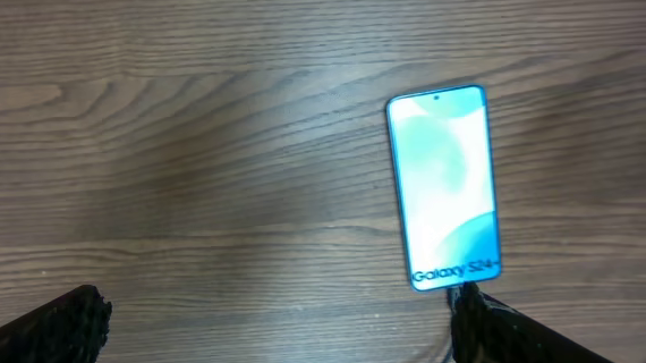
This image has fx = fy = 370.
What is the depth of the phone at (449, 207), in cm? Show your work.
Actual size ≈ 15.5 cm
Edge pixels: (434, 91), (460, 282)
Apparent size = √((460 − 434)² + (282 − 91)²) = 193 px
Depth = focal length × actual size / apparent size = 370 × 15.5 / 193 = 29.7 cm
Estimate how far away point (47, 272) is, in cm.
29.3
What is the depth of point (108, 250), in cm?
29.3
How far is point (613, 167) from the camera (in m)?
0.302
